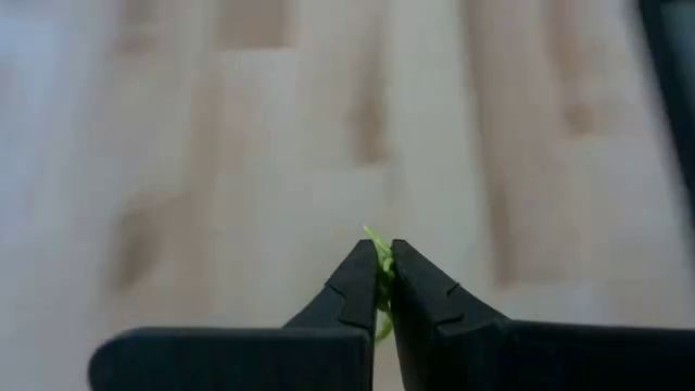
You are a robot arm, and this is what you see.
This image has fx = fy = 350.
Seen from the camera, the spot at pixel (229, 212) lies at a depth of 15.2 centimetres.
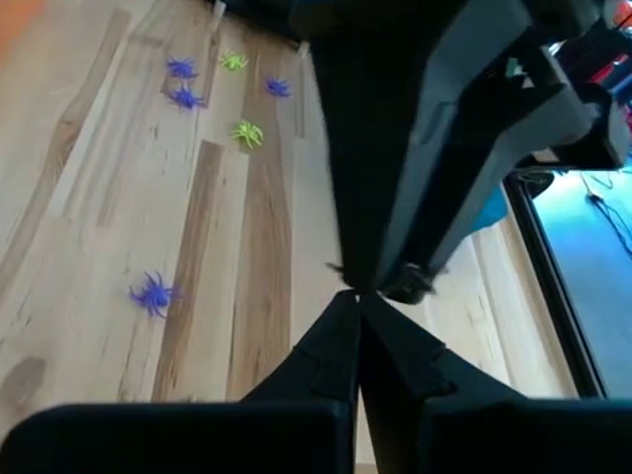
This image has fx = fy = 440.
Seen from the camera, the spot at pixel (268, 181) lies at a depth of 39.3 centimetres.
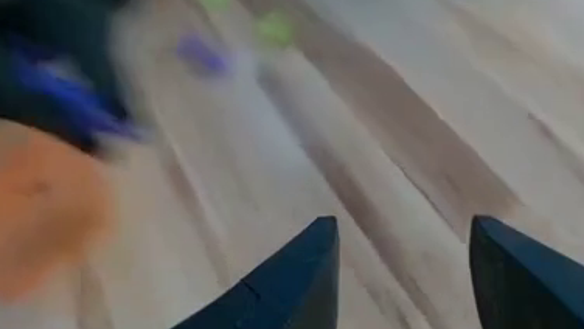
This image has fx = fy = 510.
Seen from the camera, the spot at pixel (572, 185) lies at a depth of 27.0 centimetres.
